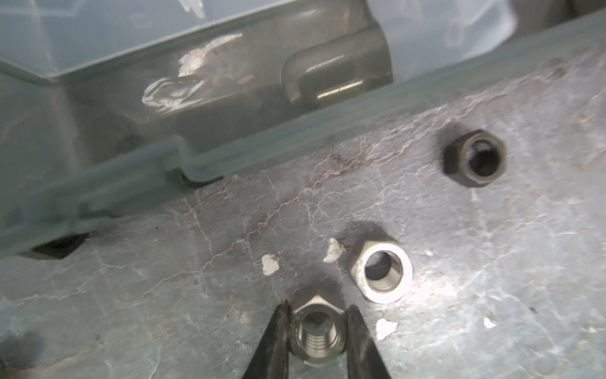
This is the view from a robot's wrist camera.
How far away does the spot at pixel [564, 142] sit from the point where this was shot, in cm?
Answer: ~10.0 centimeters
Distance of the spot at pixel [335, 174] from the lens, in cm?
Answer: ~10.3 centimeters
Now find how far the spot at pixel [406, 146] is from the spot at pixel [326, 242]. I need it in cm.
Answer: ~5.5 centimeters
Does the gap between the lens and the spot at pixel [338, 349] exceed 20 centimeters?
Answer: No
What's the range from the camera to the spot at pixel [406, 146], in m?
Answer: ~0.102 meters
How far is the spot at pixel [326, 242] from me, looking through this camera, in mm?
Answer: ~104 millimeters
